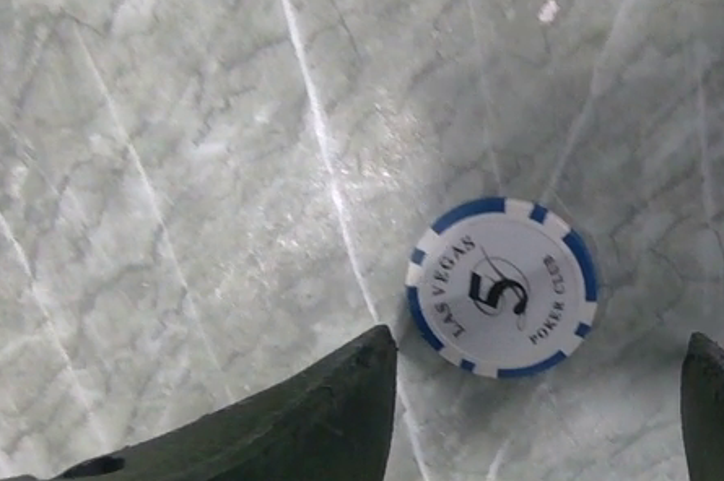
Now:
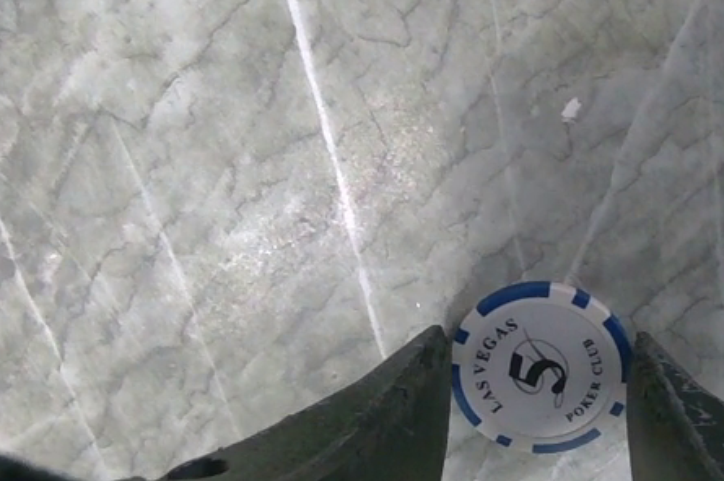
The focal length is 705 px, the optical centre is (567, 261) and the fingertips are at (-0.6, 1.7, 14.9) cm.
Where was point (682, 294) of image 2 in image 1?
[665, 212]
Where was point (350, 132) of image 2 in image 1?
[319, 37]
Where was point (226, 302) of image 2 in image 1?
[196, 218]
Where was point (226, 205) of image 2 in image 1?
[194, 116]
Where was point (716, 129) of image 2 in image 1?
[700, 33]
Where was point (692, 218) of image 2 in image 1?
[675, 130]
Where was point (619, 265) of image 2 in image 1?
[599, 180]
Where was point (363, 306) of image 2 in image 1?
[336, 222]
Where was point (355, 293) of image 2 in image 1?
[327, 209]
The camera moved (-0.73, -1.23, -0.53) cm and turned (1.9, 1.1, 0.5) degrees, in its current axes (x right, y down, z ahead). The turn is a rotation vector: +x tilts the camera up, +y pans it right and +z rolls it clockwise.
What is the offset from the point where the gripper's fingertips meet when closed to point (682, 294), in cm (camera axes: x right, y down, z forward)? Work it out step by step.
Match in image 1: (665, 212)
Lens distortion: small
With the camera's turn undone = (665, 212) rotated by (-1.9, -1.1, -0.5) degrees = (651, 235)
Disparity in y = 235 − 294 = -59 px
Pixels from centre = 235 − 261 = -26 px
Depth = (focal length × move down − pixels from centre × move ahead) ÷ disparity = (705 × (-1.23) − (-26) × (-0.53)) ÷ (-59) = (-867.15 − 13.78) ÷ (-59) = -880.93 ÷ (-59) = 14.9 cm
Right of the camera = (x − centre x) × depth ÷ focal length = (682 − 567) × 14.9 ÷ 705 = 2.4 cm
Down from the camera = (y − centre y) × depth ÷ focal length = (294 − 261) × 14.9 ÷ 705 = 0.7 cm
Offset = (right, down, depth) − fingertips = (2.4, 0.7, 14.9) − (-0.6, 1.7, 14.9) = (3.0, -1.0, 0.0) cm
Between the fingers? maybe
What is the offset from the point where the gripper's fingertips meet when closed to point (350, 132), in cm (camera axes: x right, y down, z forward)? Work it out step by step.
Match in image 1: (319, 37)
Lens distortion: small
With the camera's turn undone = (319, 37) rotated by (-1.9, -1.1, -0.5) degrees = (304, 63)
Disparity in y = 63 − 132 = -69 px
Pixels from centre = 63 − 261 = -198 px
Depth = (focal length × move down − pixels from centre × move ahead) ÷ disparity = (705 × (-1.23) − (-198) × (-0.53)) ÷ (-69) = (-867.15 − 104.94) ÷ (-69) = -972.09 ÷ (-69) = 14.1 cm
Right of the camera = (x − centre x) × depth ÷ focal length = (350 − 567) × 14.1 ÷ 705 = -4.3 cm
Down from the camera = (y − centre y) × depth ÷ focal length = (132 − 261) × 14.1 ÷ 705 = -2.6 cm
Offset = (right, down, depth) − fingertips = (-4.3, -2.6, 14.1) − (-0.6, 1.7, 14.9) = (-3.7, -4.3, -0.8) cm
Between the fingers? no
